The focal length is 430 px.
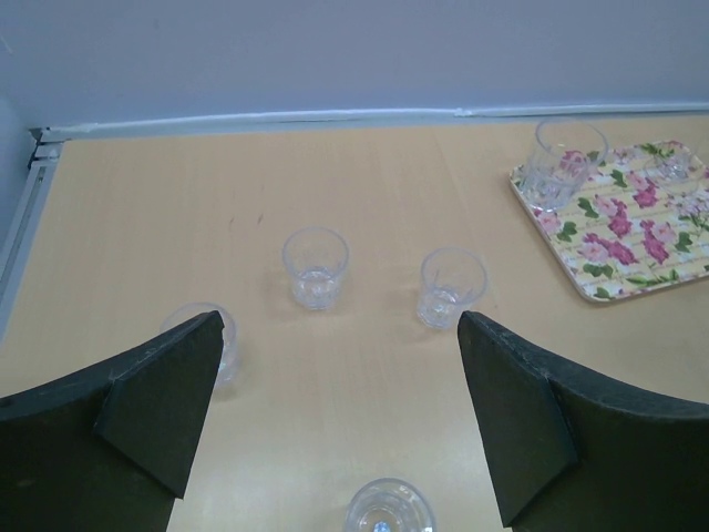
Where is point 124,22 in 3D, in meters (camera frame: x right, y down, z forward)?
(-0.272, -0.291, 0.500)

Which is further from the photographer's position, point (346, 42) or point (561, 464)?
point (346, 42)

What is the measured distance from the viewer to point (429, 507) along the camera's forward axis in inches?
14.05

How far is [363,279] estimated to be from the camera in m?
0.483

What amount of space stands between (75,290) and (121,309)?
57mm

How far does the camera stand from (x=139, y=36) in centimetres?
51.4

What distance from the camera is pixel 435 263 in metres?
0.458

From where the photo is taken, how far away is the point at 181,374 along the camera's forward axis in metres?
0.116

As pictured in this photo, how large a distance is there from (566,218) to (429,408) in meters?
0.312

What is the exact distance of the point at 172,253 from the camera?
48.5cm

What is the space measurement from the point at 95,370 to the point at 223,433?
323 mm

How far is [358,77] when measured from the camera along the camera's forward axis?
23.71 inches

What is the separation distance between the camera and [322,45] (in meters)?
0.556

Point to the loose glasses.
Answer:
(316,266)

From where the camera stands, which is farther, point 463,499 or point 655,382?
point 655,382

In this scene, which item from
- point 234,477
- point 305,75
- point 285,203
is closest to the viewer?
point 234,477

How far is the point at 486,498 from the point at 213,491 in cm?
23.3

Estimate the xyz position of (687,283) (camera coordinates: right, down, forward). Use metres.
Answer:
(0.394, 0.013, 0.512)
